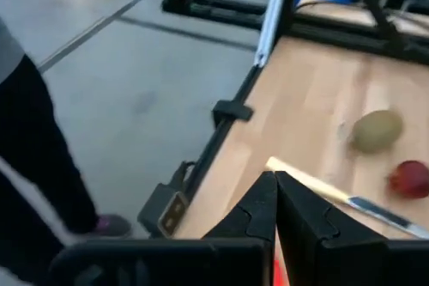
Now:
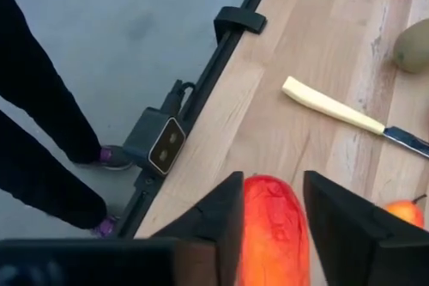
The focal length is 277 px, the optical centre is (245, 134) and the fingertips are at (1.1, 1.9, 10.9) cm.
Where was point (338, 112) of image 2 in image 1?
[311, 184]
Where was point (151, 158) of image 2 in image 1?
[159, 225]
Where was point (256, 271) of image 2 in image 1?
out of view
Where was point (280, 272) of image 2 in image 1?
out of view
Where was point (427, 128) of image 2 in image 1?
[384, 196]
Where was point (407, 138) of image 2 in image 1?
[367, 206]
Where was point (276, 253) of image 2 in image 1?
out of view
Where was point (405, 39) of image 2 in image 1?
[359, 127]
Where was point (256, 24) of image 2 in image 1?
[244, 115]
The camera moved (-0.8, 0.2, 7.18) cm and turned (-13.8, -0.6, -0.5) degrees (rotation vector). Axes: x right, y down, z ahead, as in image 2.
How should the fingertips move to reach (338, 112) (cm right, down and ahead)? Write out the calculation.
Same point in image 1: (311, 184)
Lens distortion: small
With the camera's turn undone = (311, 184) rotated by (13.8, 0.6, 0.5) degrees = (313, 117)
Parallax in x = 313 - 338 = -25 px
Pixels from centre = 313 - 245 = 68 px
Depth = (focal length · move right - pixels from centre · move ahead) / parallax = (277 · (-0.8) - 68 · 7.18) / (-25) = (-221.6 - 488.24) / (-25) = -709.84 / (-25) = 28.4 cm
Right of the camera = (x - centre x) · depth / focal length = (338 - 245) · 28.4 / 277 = 9.5 cm
Down from the camera = (y - centre y) · depth / focal length = (112 - 134) · 28.4 / 277 = -2.3 cm
From the fingertips = (right, down, depth) - fingertips = (9.5, -2.3, 28.4) - (1.1, 1.9, 10.9) = (8.4, -4.2, 17.5) cm
If I closed now, would that point be between the fingertips? no
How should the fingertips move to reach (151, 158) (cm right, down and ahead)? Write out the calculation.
Same point in image 1: (159, 225)
Lens distortion: small
With the camera's turn undone = (159, 225) rotated by (13.8, 0.6, 0.5) degrees = (166, 154)
Parallax in x = 166 - 151 = 15 px
Pixels from centre = 166 - 245 = -79 px
Depth = (focal length · move right - pixels from centre · move ahead) / parallax = (277 · (-0.8) - (-79) · 7.18) / 15 = (-221.6 - (-567.22)) / 15 = 345.62 / 15 = 23.0 cm
Right of the camera = (x - centre x) · depth / focal length = (151 - 245) · 23.0 / 277 = -7.8 cm
Down from the camera = (y - centre y) · depth / focal length = (158 - 134) · 23.0 / 277 = 2.0 cm
From the fingertips = (right, down, depth) - fingertips = (-7.8, 2.0, 23.0) - (1.1, 1.9, 10.9) = (-8.9, 0.1, 12.1) cm
If I closed now, would that point be between the fingertips? no
